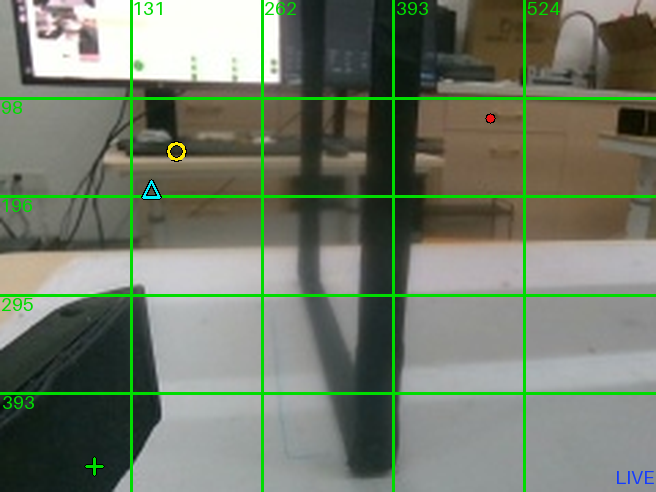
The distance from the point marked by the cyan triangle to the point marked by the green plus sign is 1.87 m.
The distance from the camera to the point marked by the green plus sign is 0.08 m.
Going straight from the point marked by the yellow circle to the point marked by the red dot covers 1.64 m.
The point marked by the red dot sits 2.69 m from the camera.
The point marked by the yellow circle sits 1.55 m from the camera.
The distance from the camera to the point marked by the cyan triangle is 1.87 m.
